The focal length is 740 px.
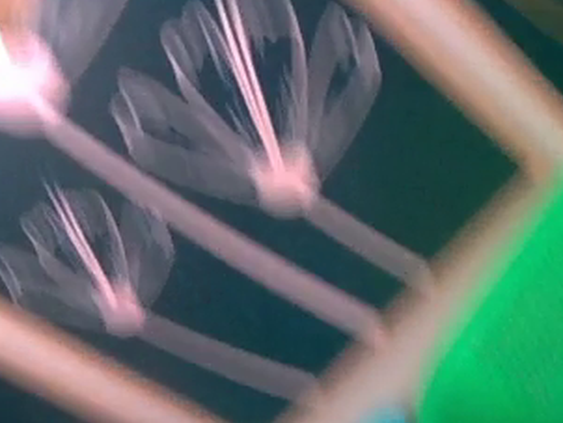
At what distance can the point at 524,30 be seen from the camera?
0.476 meters

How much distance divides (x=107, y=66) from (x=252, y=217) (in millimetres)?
130

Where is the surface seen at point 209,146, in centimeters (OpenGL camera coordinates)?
(-4.5, 4.0, -49.2)

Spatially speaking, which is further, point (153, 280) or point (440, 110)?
point (153, 280)

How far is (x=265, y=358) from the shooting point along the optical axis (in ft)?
1.822

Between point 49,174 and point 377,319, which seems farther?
point 377,319

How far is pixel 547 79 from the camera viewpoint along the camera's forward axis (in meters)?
0.488

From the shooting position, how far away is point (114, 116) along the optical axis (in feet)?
1.577

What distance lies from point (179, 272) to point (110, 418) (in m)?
0.136

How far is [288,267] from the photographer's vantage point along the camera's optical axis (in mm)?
528

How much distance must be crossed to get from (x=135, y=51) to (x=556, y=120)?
27.7 centimetres

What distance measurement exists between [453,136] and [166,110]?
7.39 inches

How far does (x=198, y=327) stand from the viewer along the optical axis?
1.778 ft

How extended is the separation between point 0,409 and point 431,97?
0.383 metres

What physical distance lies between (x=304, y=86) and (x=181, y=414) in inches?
10.55

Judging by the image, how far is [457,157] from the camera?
50.5cm

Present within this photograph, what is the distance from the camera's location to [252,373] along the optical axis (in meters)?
0.560

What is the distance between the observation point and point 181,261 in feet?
1.709

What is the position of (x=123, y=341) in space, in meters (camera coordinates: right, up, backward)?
(-0.113, -0.095, -0.543)

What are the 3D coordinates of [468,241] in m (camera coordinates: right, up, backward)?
(0.137, -0.021, -0.530)

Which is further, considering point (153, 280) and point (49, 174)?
point (153, 280)

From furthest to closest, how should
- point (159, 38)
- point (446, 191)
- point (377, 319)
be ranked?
point (377, 319)
point (446, 191)
point (159, 38)

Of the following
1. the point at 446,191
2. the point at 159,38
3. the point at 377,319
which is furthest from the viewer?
the point at 377,319
